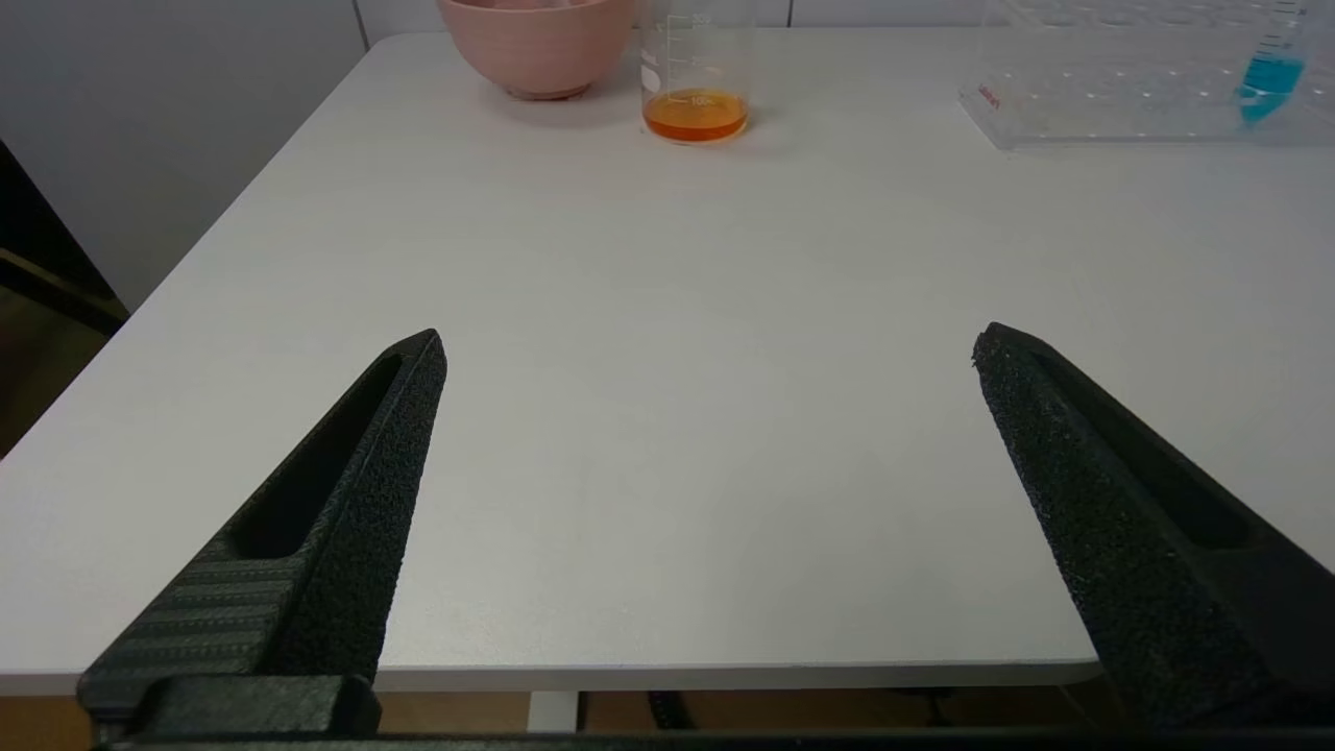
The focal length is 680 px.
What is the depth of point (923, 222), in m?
0.382
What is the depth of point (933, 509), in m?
0.249
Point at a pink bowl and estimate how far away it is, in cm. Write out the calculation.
Pixel: (544, 45)
Endpoints: (459, 50), (623, 50)
Apparent size = 623 - 459 = 164 px
True size ≈ 11.6 cm
Distance from the camera = focal length · true size / apparent size = 680 · 11.6 / 164 = 48.1 cm
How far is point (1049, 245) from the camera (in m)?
0.364
